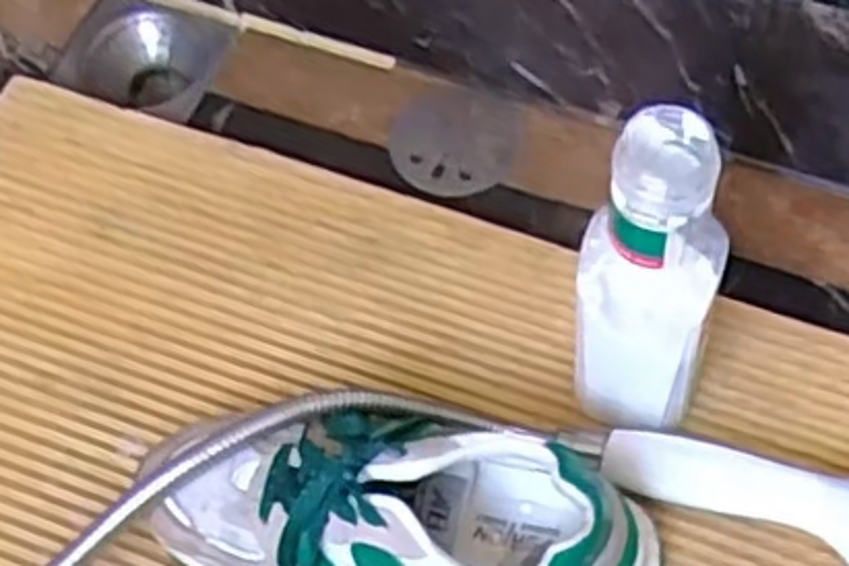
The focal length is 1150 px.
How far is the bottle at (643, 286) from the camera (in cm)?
52.1
